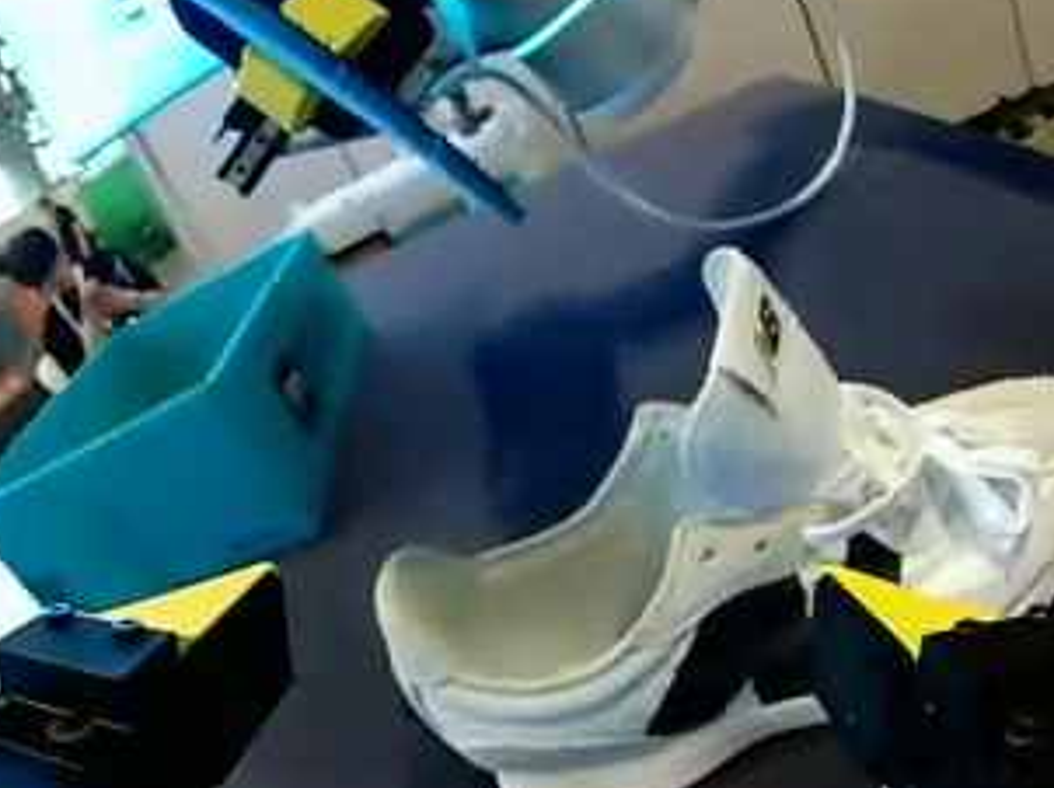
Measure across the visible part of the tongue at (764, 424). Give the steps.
Real size ≈ 7.0 cm
Opposite edges: (764, 273), (764, 514)
Size in the image = 514 - 273 = 241 px
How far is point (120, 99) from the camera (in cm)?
143.7
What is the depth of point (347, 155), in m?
2.483
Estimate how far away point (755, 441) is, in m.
0.192
